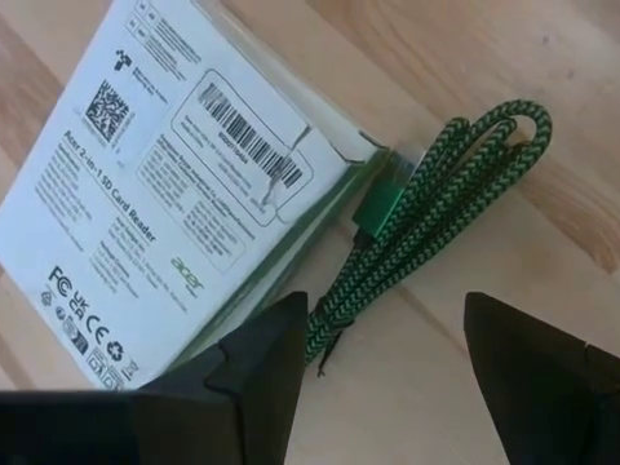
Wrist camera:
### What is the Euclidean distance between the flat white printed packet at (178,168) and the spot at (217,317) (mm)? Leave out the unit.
44

